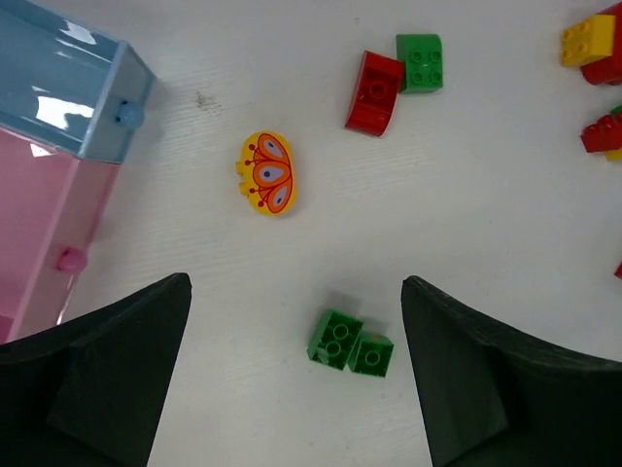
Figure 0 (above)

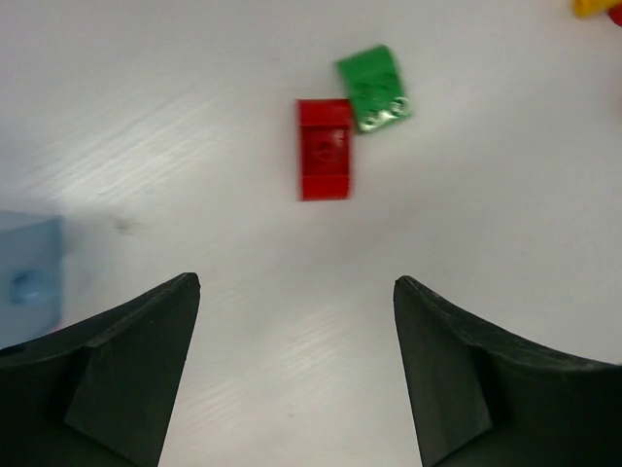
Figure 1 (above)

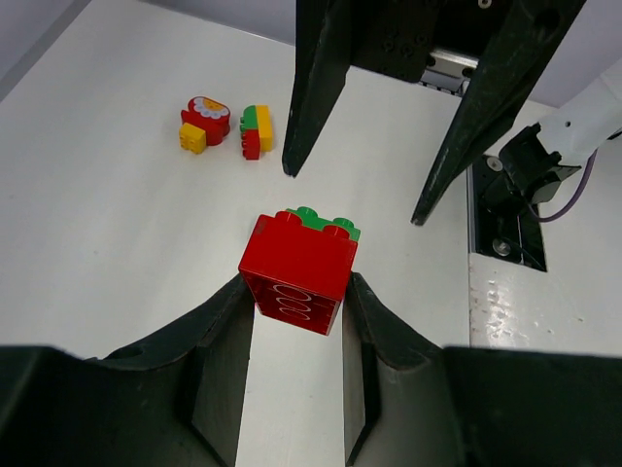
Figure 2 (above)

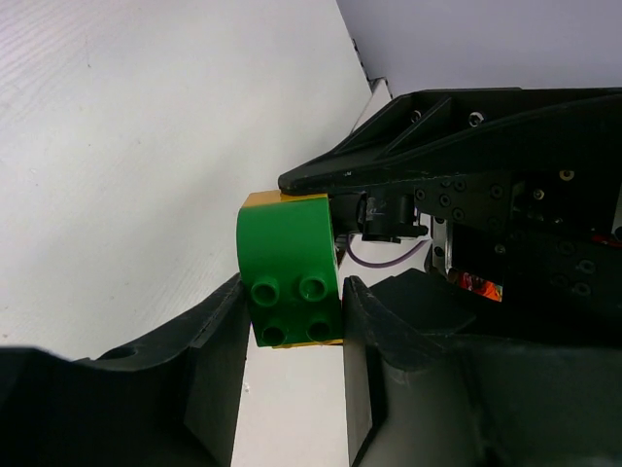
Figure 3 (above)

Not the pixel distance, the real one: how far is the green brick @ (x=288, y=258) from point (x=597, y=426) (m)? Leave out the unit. 0.105
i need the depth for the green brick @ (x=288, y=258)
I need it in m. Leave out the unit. 0.130
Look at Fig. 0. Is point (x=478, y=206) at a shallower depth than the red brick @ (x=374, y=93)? No.
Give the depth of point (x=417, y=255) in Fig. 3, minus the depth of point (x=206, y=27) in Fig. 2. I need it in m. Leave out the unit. 0.136
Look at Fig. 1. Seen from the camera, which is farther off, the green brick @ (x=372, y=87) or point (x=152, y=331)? green brick @ (x=372, y=87)
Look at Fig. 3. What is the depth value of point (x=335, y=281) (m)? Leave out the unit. 0.131
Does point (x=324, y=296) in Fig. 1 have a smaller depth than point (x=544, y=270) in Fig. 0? Yes.
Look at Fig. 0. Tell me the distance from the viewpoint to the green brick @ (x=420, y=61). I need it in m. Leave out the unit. 0.302
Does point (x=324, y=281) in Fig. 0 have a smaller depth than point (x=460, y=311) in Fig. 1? No.
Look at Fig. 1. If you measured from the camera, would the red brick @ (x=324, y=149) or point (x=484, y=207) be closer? red brick @ (x=324, y=149)
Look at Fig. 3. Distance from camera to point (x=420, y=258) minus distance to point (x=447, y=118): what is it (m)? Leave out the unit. 0.665
